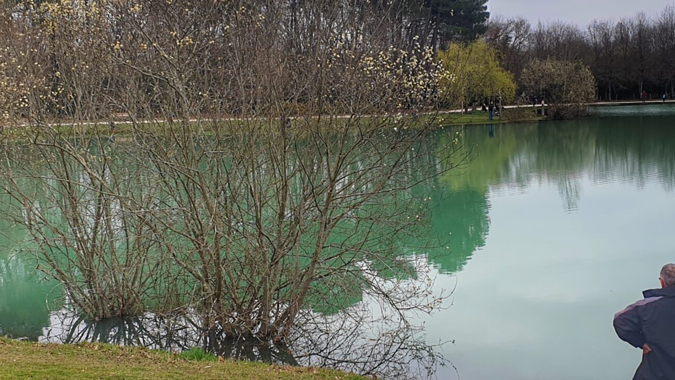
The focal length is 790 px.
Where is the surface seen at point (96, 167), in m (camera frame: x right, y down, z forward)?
(-4.43, -0.43, 14.63)

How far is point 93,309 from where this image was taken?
1450 centimetres

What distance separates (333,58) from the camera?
40.5 ft

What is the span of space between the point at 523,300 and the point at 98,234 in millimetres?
8276

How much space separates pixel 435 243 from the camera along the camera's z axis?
68.3 ft

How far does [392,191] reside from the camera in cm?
1325

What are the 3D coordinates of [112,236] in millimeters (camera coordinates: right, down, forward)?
(-4028, 827, 14258)

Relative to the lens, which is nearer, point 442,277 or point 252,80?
point 252,80

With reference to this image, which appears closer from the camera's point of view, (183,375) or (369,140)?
(183,375)

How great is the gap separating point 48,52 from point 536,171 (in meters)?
26.0

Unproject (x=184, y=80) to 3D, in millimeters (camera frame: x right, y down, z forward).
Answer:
(-2418, -1729, 12479)

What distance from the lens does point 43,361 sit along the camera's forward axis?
1039cm

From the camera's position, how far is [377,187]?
13.8 meters

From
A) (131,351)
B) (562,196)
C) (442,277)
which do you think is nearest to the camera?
(131,351)

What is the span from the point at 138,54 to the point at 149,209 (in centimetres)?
274

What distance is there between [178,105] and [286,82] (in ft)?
6.07

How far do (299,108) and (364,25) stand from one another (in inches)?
67.0

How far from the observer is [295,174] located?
13.1m

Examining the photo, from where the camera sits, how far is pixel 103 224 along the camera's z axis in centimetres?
1449

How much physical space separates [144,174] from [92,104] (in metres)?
1.84

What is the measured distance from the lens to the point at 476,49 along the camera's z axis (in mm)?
64015

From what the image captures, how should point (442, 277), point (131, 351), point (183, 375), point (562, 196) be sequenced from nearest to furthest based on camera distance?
point (183, 375)
point (131, 351)
point (442, 277)
point (562, 196)
